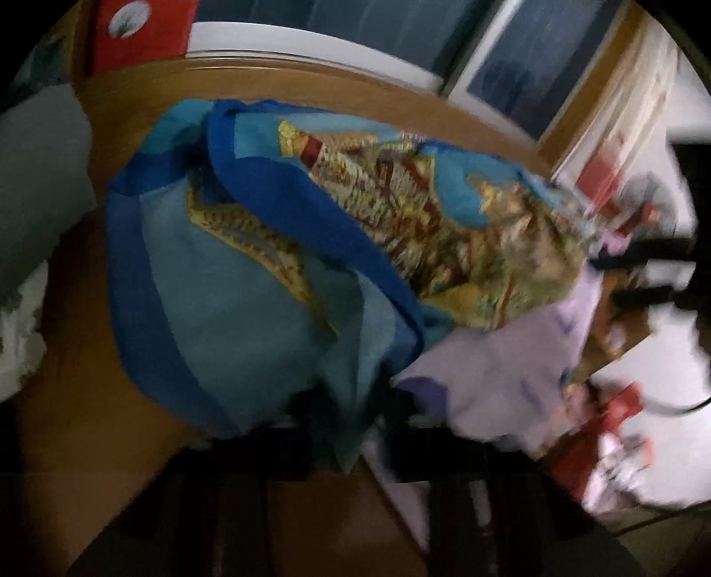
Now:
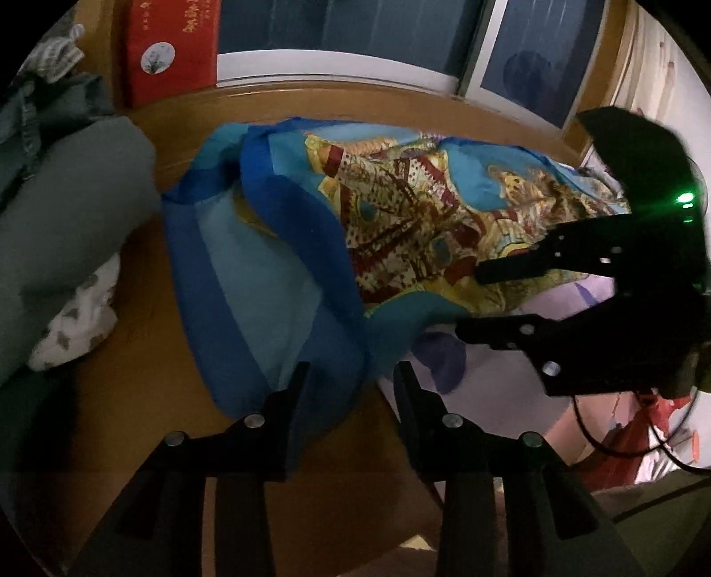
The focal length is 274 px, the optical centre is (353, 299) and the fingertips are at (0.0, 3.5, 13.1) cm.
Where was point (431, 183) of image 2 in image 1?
[414, 192]
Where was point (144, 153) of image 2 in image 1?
[79, 136]
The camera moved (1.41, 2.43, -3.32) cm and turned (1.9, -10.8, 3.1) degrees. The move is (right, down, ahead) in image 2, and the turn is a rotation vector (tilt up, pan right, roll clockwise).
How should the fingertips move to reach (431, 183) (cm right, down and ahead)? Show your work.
Same point in image 1: (414, 192)
Lens distortion: too large to triangulate
Estimated depth ≈ 26.9 cm
Right of the camera ≈ 8.3 cm
Down from the camera ≈ -12.5 cm
From the fingertips = (right, down, depth) − fingertips = (8.3, -12.5, 26.9) − (0.0, 3.5, 13.1) = (8.3, -16.0, 13.8) cm
Would closing now pinch that exact spot? no
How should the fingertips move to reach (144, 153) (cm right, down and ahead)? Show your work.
Same point in image 1: (79, 136)
Lens distortion: too large to triangulate
Estimated depth ≈ 11.8 cm
Right of the camera ≈ -13.5 cm
Down from the camera ≈ -9.4 cm
From the fingertips = (right, down, depth) − fingertips = (-13.5, -9.4, 11.8) − (0.0, 3.5, 13.1) = (-13.5, -12.9, -1.3) cm
Would closing now pinch that exact spot? no
